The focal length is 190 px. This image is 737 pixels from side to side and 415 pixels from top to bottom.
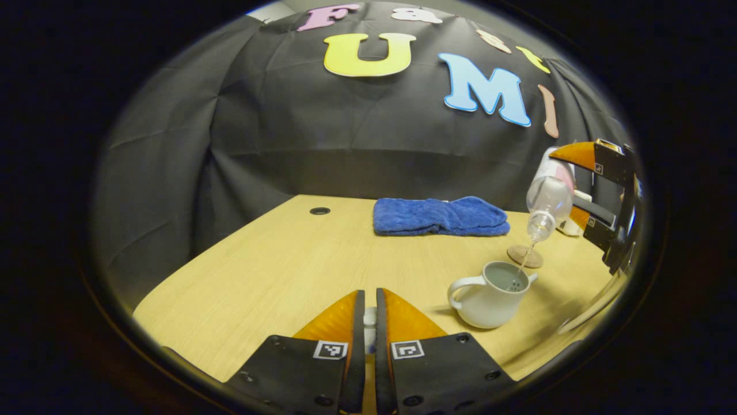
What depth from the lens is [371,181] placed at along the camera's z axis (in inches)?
23.73

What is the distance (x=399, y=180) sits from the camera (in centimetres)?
59.3

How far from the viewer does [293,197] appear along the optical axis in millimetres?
651

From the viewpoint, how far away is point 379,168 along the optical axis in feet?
1.906

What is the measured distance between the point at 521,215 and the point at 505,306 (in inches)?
25.82

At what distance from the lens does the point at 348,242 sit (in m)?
0.362

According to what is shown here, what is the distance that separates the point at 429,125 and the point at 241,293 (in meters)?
0.665

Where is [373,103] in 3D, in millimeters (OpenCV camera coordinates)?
(12, -399, 494)

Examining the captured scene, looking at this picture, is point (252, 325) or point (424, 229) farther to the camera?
point (424, 229)

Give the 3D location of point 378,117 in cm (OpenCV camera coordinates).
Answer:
(2.7, -34.3, 51.3)

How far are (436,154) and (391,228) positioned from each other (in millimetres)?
344

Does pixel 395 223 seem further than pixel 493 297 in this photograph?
Yes

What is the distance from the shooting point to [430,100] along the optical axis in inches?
18.60

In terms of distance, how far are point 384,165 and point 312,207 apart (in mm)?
277

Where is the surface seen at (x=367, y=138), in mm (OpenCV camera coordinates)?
(-6, -269, 543)

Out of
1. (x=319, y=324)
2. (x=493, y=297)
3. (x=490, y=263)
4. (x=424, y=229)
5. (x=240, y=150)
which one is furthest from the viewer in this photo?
(x=240, y=150)

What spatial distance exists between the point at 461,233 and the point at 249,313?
1.445 feet

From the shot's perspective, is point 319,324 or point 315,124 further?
point 315,124

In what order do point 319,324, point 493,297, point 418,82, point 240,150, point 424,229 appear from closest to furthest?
point 319,324 < point 493,297 < point 424,229 < point 418,82 < point 240,150

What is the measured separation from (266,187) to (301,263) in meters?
0.486

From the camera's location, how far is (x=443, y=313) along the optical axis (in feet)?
0.608

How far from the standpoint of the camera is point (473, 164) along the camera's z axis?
546 mm

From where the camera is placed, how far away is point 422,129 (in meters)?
0.518
